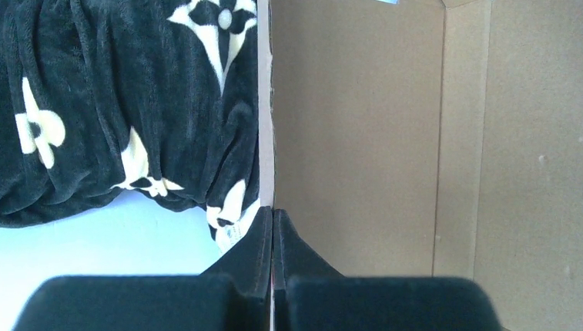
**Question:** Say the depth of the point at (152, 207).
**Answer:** roughly 60.0 cm

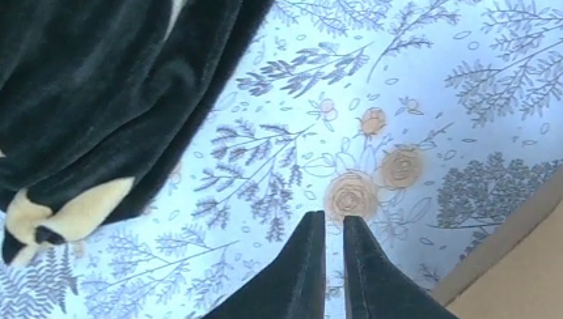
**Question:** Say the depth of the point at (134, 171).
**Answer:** roughly 45.5 cm

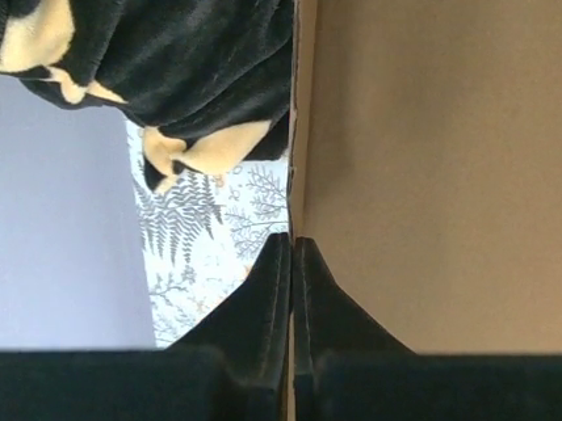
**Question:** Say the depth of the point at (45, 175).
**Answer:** roughly 50.1 cm

